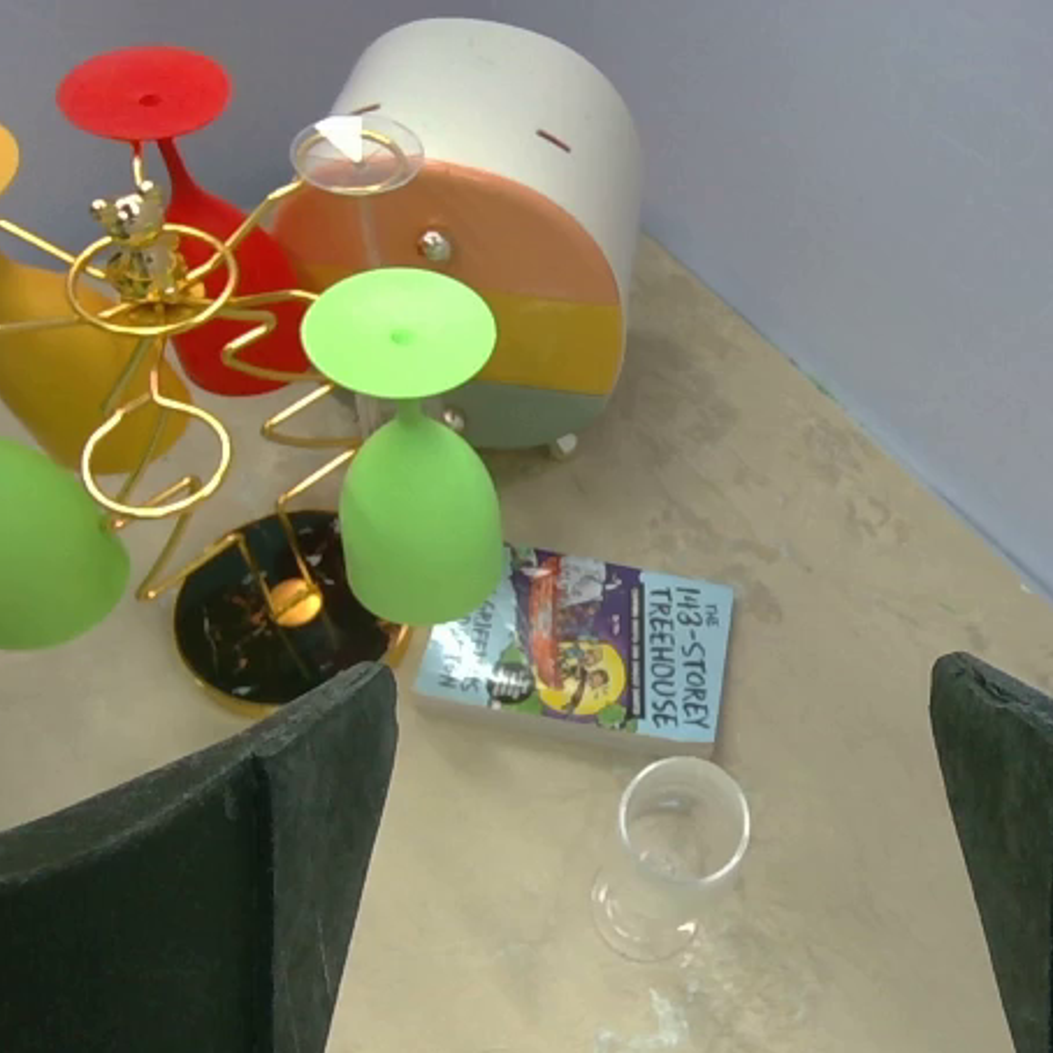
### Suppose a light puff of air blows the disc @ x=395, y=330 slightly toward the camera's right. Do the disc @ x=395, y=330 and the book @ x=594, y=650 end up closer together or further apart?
Closer together.

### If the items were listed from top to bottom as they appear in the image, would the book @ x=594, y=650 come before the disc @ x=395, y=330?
No.

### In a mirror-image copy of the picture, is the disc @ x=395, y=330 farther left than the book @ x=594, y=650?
No.

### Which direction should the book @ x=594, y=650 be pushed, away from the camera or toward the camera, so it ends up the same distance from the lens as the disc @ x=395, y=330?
Toward the camera.

